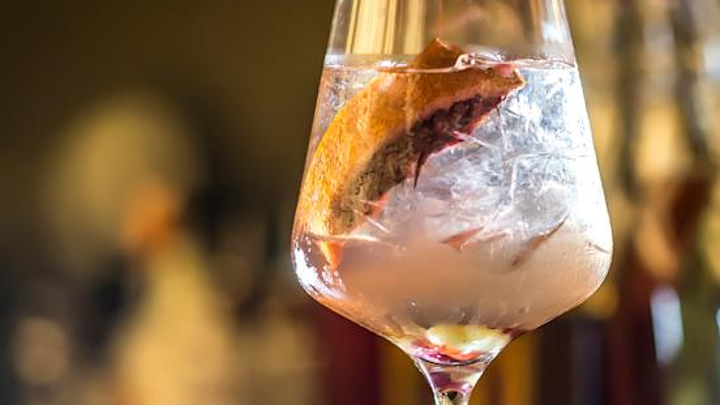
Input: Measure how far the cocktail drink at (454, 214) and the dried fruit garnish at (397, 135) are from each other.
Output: 30 mm
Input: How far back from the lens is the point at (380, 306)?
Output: 1095 mm
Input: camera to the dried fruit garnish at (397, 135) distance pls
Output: 1079 mm
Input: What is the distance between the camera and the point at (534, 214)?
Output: 1089 mm
